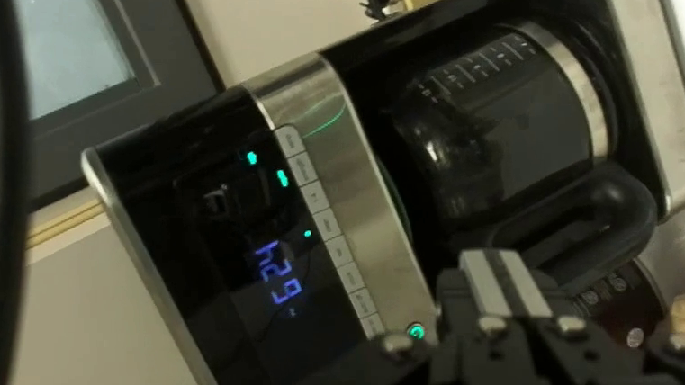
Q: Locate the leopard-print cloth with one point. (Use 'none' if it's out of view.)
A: none
Q: In this photo, does the point at [337, 217] lie less than 70 centimetres from the point the shot was taken from? Answer yes or no.
A: Yes
Q: Based on this photo, what's the distance between the point at [234, 134] and the point at [77, 45]?
A: 46 centimetres
Q: is the dark carafe seen at [515, 118] closer than 22 centimetres to the camera
Answer yes or no. (Use 'none' if it's out of view.)
A: No
